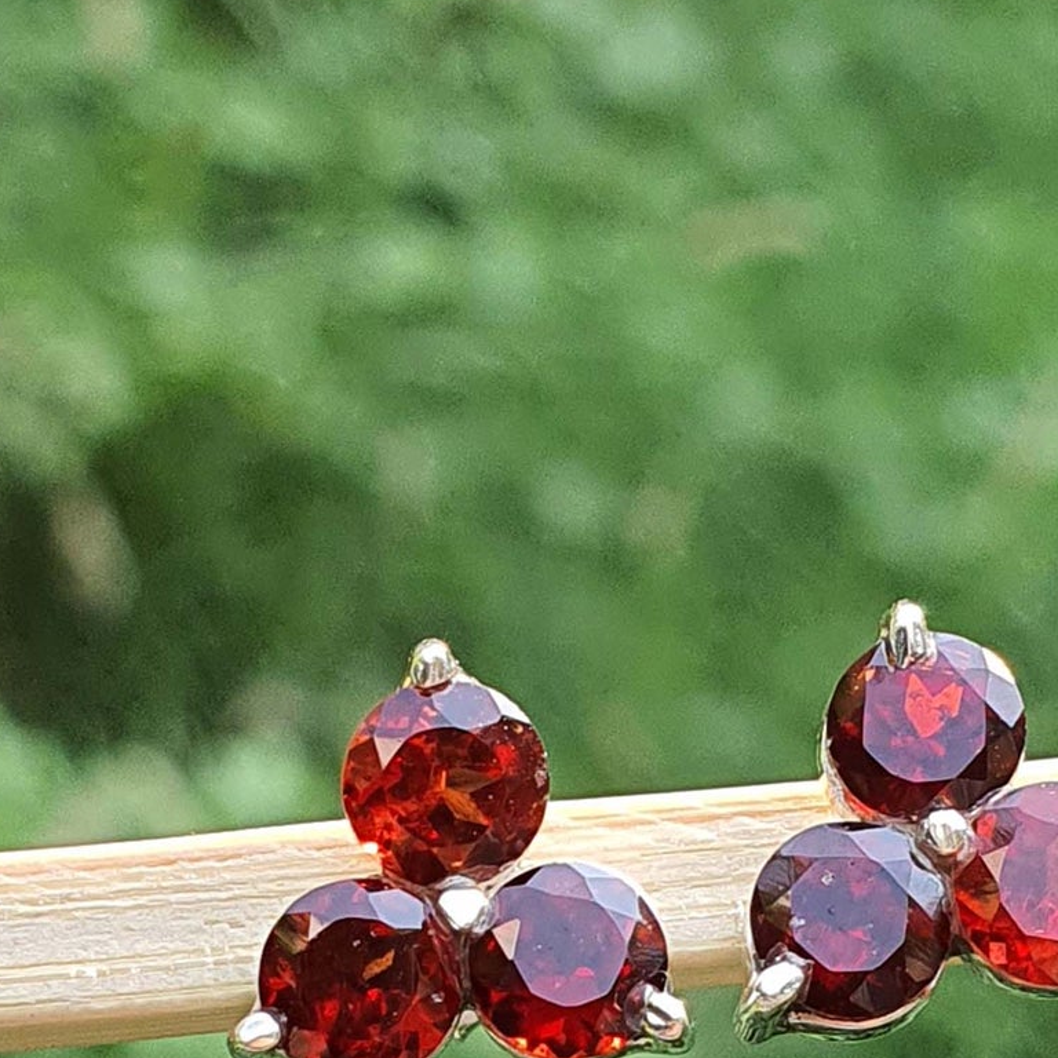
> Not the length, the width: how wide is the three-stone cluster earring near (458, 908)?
roughly 1.4 cm
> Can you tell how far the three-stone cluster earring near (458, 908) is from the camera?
roughly 11.6 cm
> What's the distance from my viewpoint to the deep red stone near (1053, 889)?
roughly 11.5 cm
